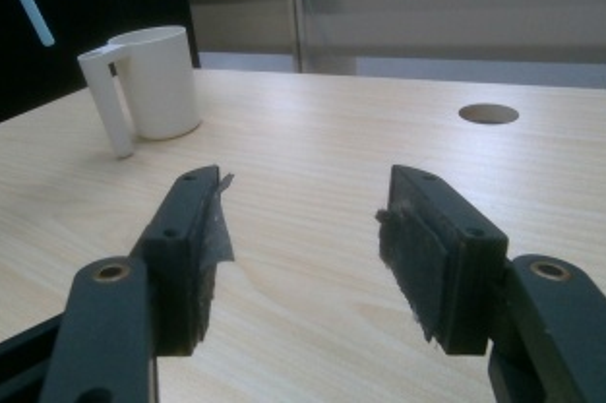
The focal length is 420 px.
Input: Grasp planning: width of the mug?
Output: 10.0 centimetres
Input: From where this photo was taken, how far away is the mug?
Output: 39.5 centimetres
